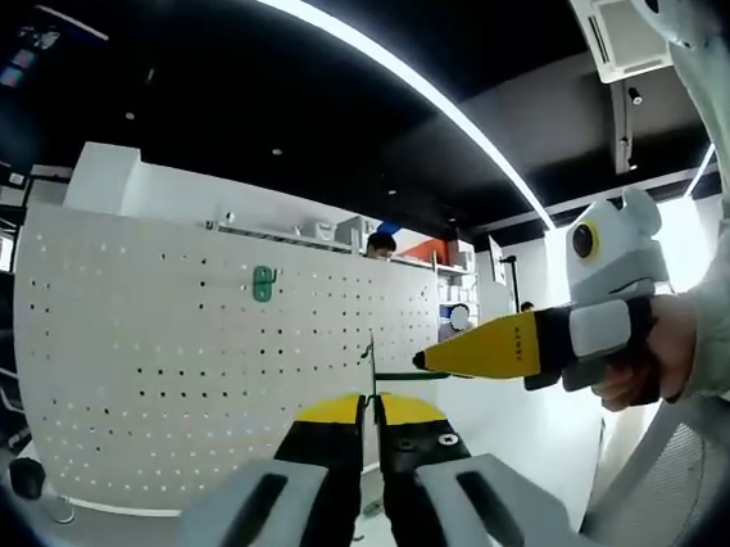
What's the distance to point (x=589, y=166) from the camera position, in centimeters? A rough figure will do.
Roughly 285 centimeters from the viewpoint.

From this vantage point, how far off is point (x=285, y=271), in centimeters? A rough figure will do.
Its depth is about 34 centimeters.

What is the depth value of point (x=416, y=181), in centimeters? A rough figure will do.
I'd say 344 centimeters.

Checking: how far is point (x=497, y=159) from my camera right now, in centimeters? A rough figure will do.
It's 250 centimeters away.

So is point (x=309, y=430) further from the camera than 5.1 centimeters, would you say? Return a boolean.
true

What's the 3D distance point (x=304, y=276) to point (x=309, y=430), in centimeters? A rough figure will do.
Approximately 30 centimeters.

